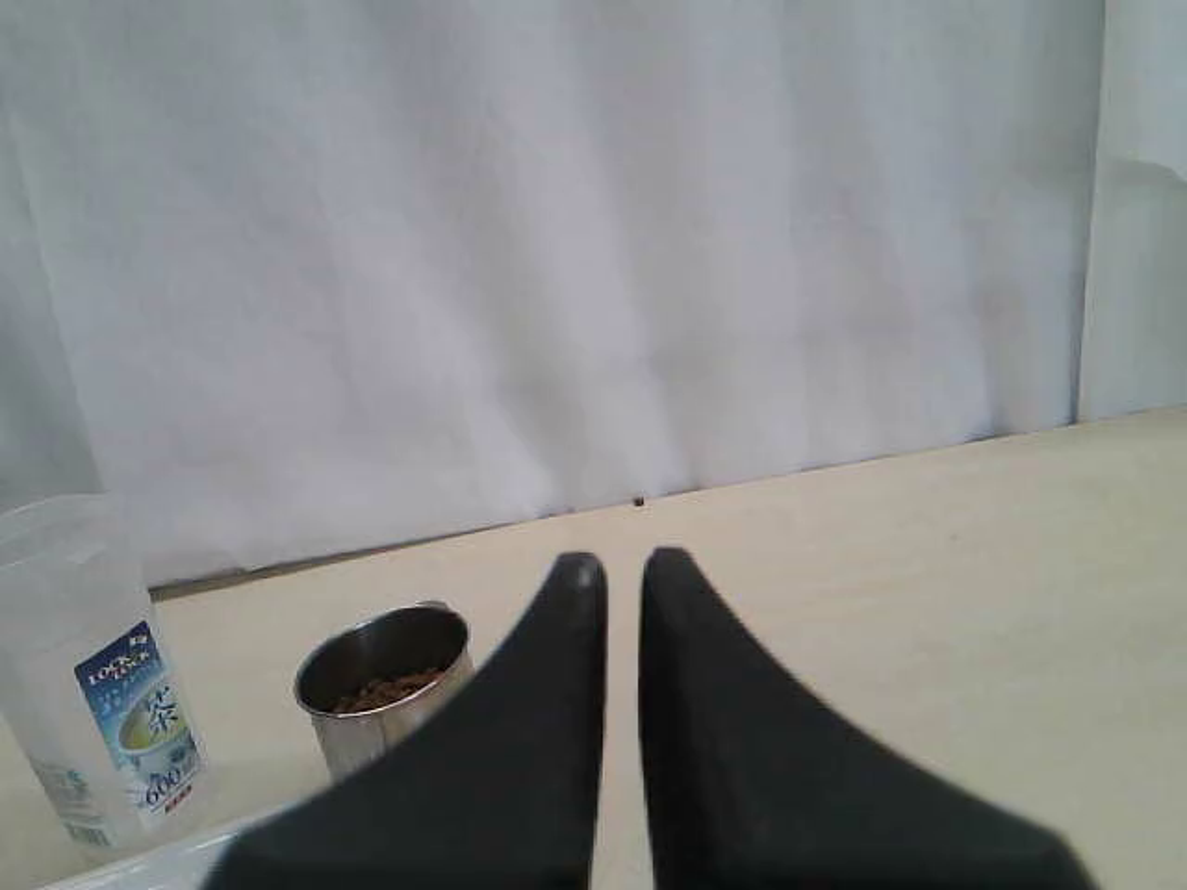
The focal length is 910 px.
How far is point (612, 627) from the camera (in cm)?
56.0
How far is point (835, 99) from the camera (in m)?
0.616
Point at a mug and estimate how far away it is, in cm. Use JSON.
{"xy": [351, 731], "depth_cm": 39.9}
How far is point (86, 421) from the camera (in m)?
0.689
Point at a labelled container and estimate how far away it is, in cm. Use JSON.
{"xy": [86, 668], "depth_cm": 41.3}
